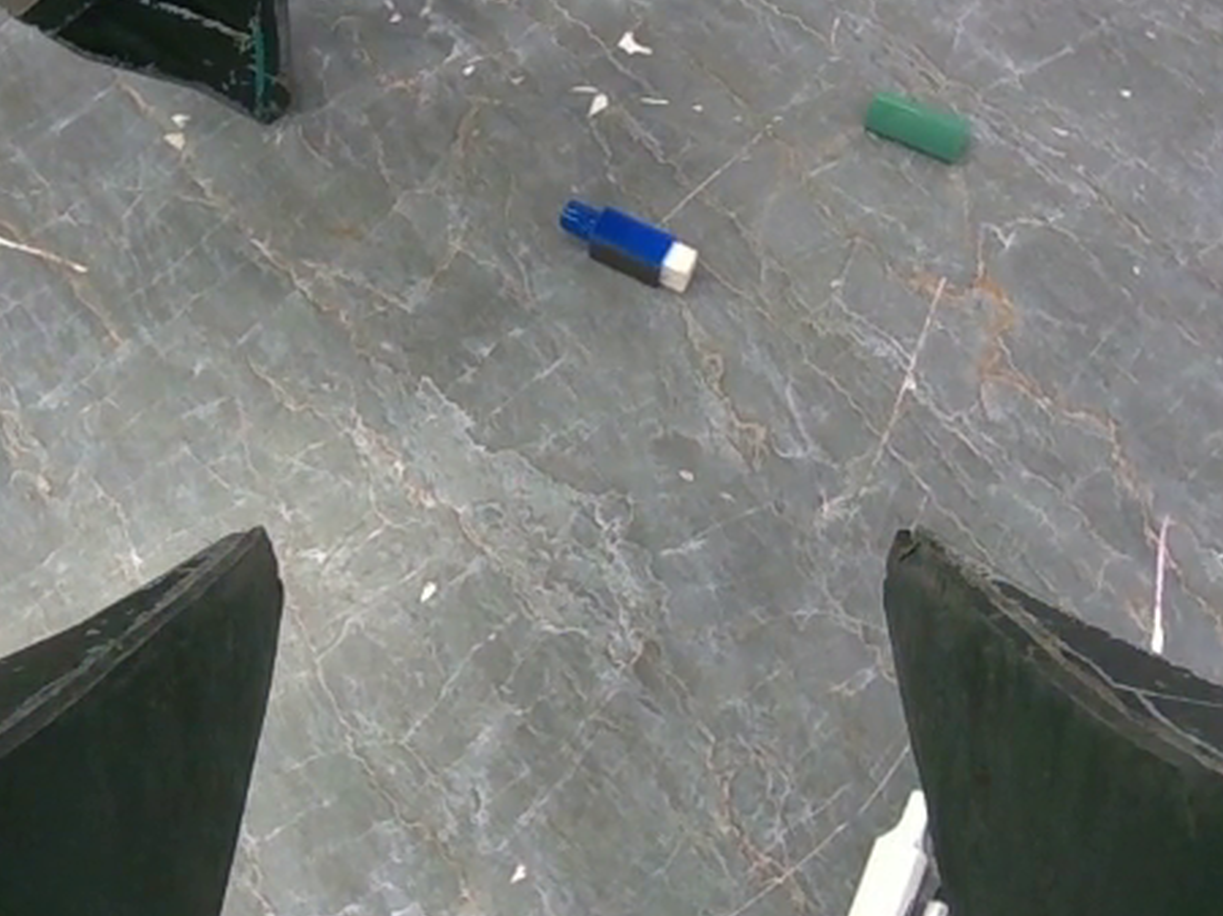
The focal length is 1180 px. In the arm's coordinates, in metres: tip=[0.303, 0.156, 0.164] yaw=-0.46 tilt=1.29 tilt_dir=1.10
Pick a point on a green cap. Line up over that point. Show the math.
Green cap: at (917, 129)
Spot straight below the gripper: (564, 730)
Offset right in the image ≈ 0.103 m
Offset up in the image ≈ 0.175 m
Image right, in the arm's axes = (cos(yaw), sin(yaw)) = (cos(-0.46), sin(-0.46)) = (0.896, -0.444)
Image up, in the arm's axes = (-sin(yaw), cos(yaw)) = (0.444, 0.896)
Move = offset right * image right + offset up * image up = 0.103 * (0.896, -0.444) + 0.175 * (0.444, 0.896) = (0.170, 0.111) m
New position = tip + move = (0.303, 0.156) + (0.170, 0.111) = (0.473, 0.267) m
Distance to move = sqrt(0.170^2 + 0.111^2) = 0.203 m
Lined up already (within 0.02 m)? 0.203 >= 0.02, so no
